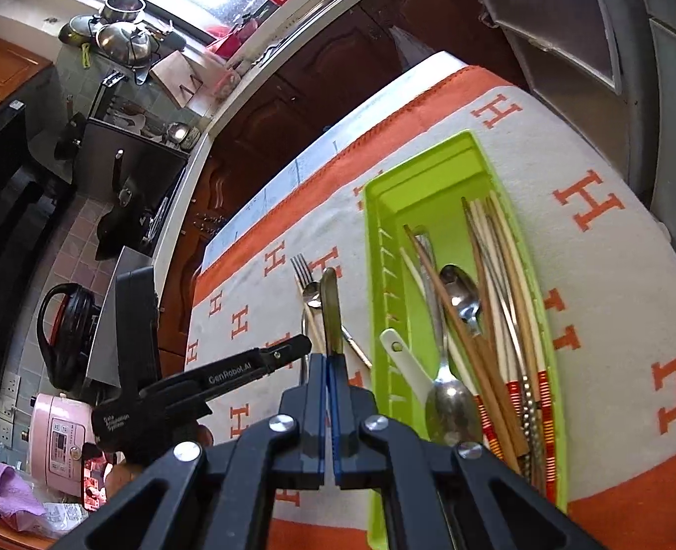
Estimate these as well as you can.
In the comparison between the surface at <238, 223> and the surface at <296, 174>, the closer to the camera is the surface at <296, 174>.
In the comparison between the surface at <244, 136> and the surface at <283, 58>, the closer to the camera is the surface at <283, 58>.
In the comparison between the surface at <72, 290> and the surface at <252, 31>, the closer to the camera is the surface at <72, 290>.
The distance between the lens and the surface at <364, 533> is 17.9 centimetres.
As the crow flies, the surface at <238, 223> to the surface at <252, 31> is 120.4 centimetres.
The surface at <244, 136> lies at a distance from the surface at <72, 290> of about 80.0 centimetres.
The actual distance between the surface at <283, 58> and the surface at <364, 533> is close to 112.0 centimetres.
